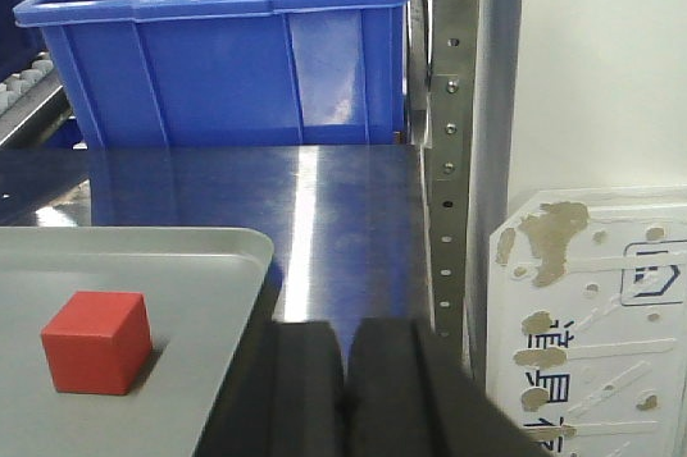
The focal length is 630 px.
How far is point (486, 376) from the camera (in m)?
0.94
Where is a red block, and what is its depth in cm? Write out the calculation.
Pixel: (95, 342)
Opposite edges: (42, 343), (151, 343)
Apparent size = 151 - 42 = 109 px
Real size ~ 5.4 cm
Depth = focal length * real size / apparent size = 630 * 5.4 / 109 = 31.2 cm
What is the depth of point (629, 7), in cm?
75.2
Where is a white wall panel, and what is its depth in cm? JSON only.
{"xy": [601, 329], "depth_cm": 90.8}
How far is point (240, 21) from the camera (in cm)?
56.8
